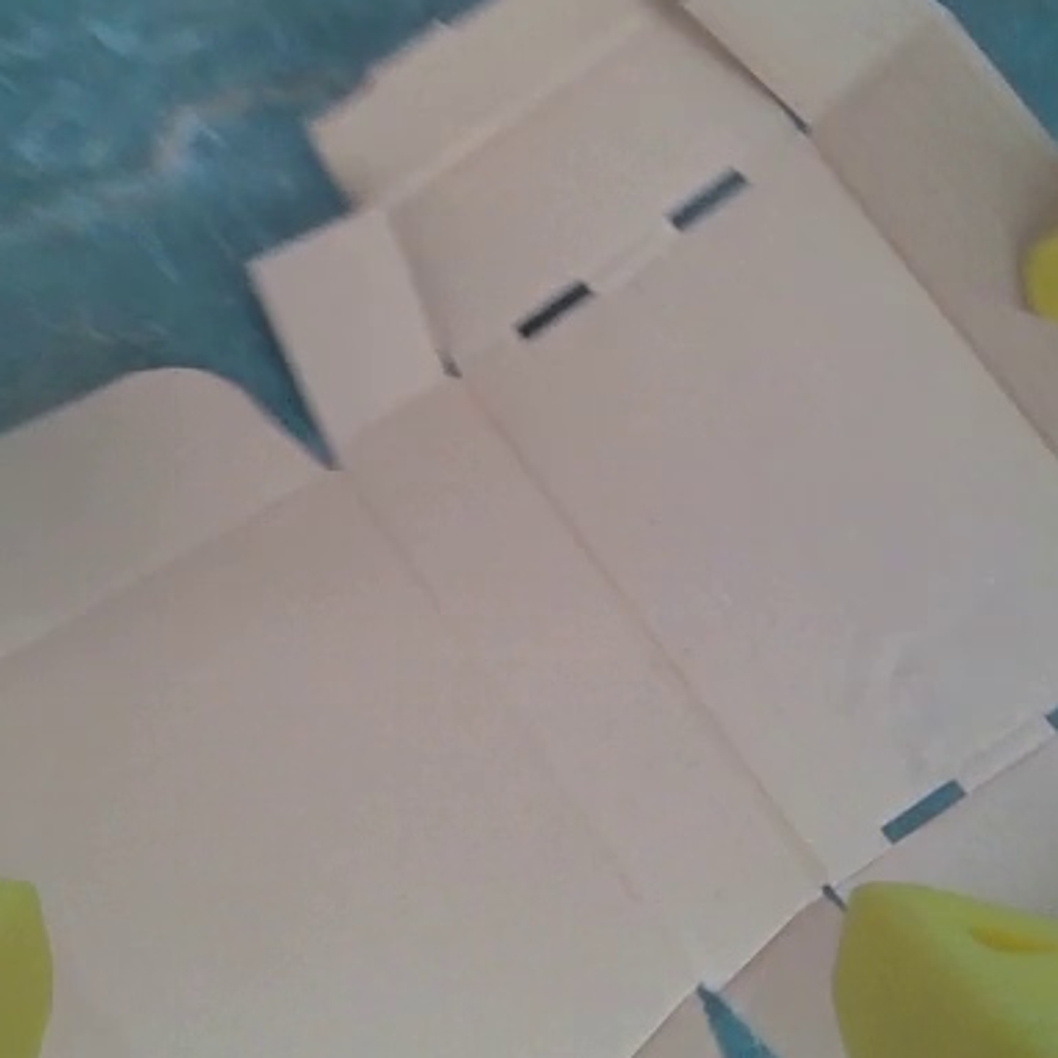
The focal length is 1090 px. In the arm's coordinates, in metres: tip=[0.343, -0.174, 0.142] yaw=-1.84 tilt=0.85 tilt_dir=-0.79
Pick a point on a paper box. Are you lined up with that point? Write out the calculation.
Paper box: at (738, 574)
Where the gripper would land if lowered vertically: (107, 871)
Error right in the picture ≈ 0.130 m
Error up in the picture ≈ 0.062 m
Picture right, in the arm's axes = (cos(yaw), sin(yaw)) = (cos(-1.84), sin(-1.84)) = (-0.266, -0.964)
Picture up, in the arm's axes = (-sin(yaw), cos(yaw)) = (0.964, -0.266)
Move = error right × picture right + error up × picture up = 0.130 × (-0.266, -0.964) + 0.062 × (0.964, -0.266) = (0.025, -0.142) m
New position = tip + move = (0.343, -0.174) + (0.025, -0.142) = (0.368, -0.316) m
Length of the move = √(0.025² + (-0.142)²) = 0.144 m
Lined up (within 0.02 m)? 0.144 ≥ 0.02, so no
